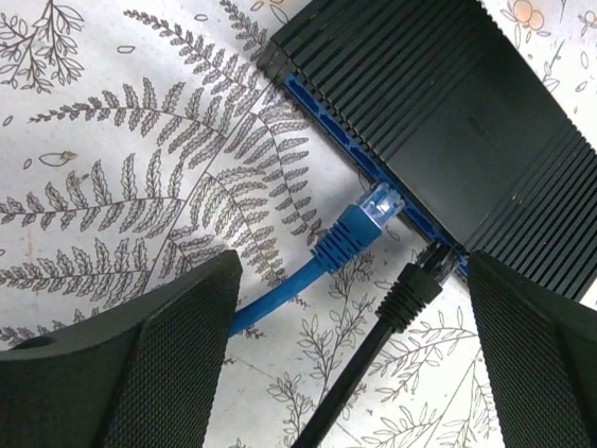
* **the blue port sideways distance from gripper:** 1.2 centimetres left
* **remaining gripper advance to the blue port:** 3.4 centimetres
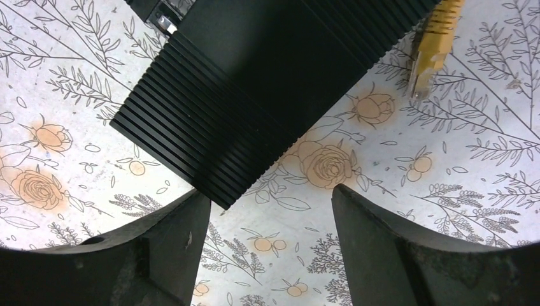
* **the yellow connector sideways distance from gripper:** 7.2 centimetres right
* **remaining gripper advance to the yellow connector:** 3.3 centimetres
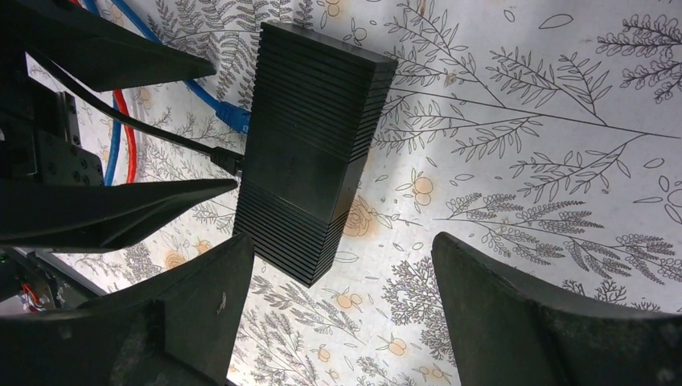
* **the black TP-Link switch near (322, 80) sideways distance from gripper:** 1.0 centimetres left
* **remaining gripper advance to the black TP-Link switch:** 6.9 centimetres
